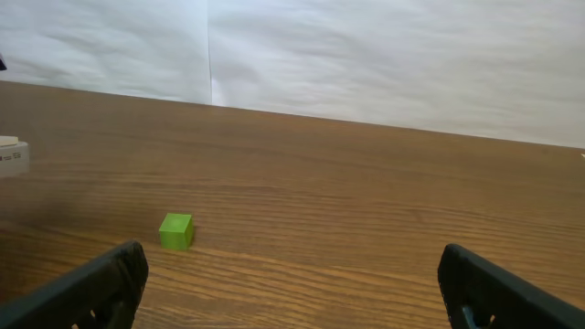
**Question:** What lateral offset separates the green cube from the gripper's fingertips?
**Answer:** 121 mm left, roughly.

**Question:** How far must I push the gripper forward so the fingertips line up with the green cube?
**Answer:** 162 mm ahead.

